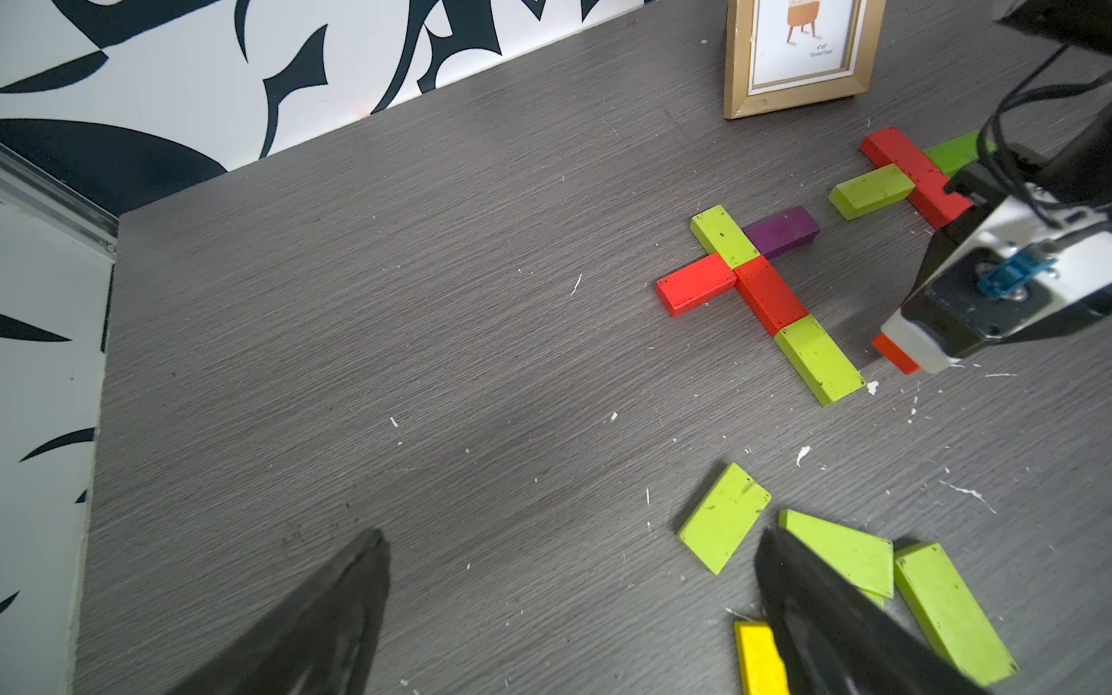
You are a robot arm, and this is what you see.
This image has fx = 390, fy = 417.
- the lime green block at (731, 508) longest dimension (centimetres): 6
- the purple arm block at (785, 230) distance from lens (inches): 13
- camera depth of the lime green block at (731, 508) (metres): 0.25
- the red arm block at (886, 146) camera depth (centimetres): 36
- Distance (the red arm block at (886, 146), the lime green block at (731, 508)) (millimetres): 347
